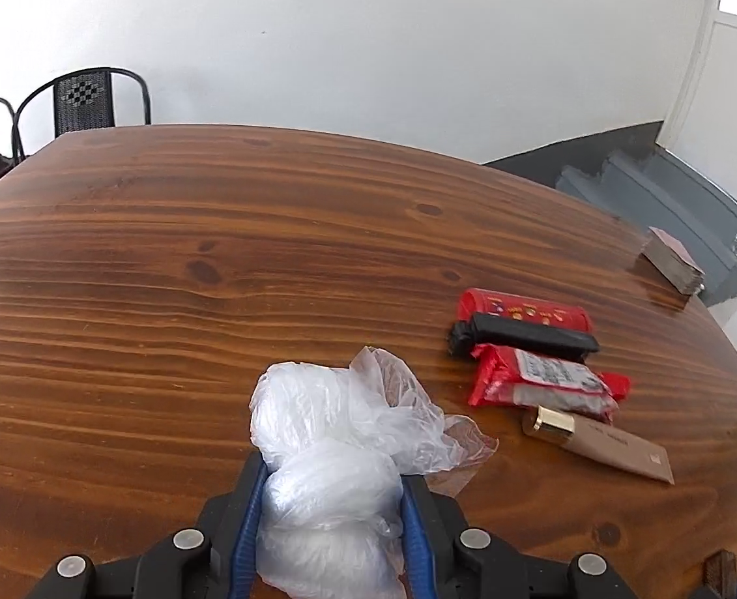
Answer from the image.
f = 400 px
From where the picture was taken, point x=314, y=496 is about 3.5 inches away.
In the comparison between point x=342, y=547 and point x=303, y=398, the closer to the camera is point x=342, y=547.
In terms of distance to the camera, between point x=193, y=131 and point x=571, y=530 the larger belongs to point x=193, y=131.
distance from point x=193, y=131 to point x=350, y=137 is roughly 8.3 inches
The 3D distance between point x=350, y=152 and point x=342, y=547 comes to 18.1 inches.
